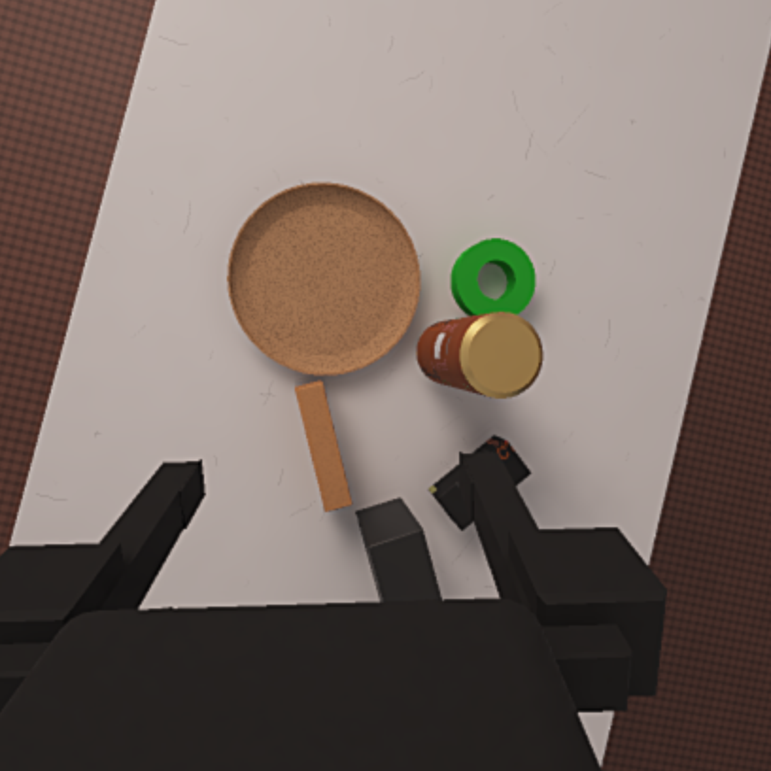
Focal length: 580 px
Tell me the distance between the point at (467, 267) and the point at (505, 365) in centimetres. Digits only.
13.8
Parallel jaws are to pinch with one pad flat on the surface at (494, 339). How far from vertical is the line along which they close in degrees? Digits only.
0
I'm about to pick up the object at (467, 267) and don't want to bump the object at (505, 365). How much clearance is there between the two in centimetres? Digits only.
1.0
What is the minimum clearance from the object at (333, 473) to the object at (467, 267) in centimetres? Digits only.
12.9
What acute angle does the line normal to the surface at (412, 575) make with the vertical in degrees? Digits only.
0
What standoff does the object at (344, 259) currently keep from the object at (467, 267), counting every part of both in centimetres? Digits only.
2.8
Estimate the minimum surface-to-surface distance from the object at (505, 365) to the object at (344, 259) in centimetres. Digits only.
1.4
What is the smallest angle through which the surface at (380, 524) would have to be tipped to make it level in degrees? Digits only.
90
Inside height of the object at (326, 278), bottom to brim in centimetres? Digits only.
0.9
